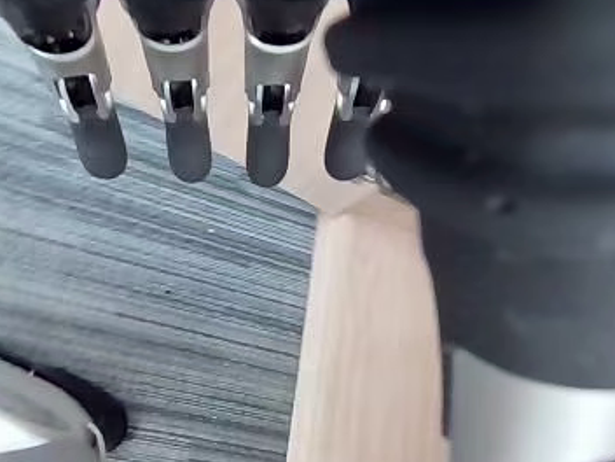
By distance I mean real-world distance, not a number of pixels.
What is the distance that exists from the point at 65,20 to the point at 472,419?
106 millimetres

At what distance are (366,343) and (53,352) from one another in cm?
35.2

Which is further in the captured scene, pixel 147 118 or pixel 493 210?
pixel 147 118

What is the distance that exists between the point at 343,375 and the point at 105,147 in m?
0.50

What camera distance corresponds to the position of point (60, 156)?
58.9cm

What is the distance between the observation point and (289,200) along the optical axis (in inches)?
28.34

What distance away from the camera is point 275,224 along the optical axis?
0.70m

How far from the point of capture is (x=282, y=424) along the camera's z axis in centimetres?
62.5

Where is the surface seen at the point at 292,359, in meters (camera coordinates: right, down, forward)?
(-0.018, 0.161, 0.656)

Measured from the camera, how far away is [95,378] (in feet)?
1.77

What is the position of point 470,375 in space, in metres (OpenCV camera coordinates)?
(0.019, 0.017, 0.063)

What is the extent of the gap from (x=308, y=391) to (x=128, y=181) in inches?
12.93

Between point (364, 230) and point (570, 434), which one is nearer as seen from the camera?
point (570, 434)

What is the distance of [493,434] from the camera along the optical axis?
6.2cm

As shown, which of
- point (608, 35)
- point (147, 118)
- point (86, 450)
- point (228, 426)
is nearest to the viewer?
point (608, 35)

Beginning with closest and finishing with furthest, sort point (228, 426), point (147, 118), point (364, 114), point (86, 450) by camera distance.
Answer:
point (364, 114)
point (86, 450)
point (228, 426)
point (147, 118)

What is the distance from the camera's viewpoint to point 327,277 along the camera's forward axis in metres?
0.66

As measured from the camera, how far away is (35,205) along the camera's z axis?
22.11 inches

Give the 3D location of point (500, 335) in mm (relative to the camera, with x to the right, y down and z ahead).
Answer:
(20, 11, 57)

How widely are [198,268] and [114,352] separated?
5.51 inches

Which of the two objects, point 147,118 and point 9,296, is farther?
point 147,118

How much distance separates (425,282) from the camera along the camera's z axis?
691 millimetres

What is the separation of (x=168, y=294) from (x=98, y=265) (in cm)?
8.6
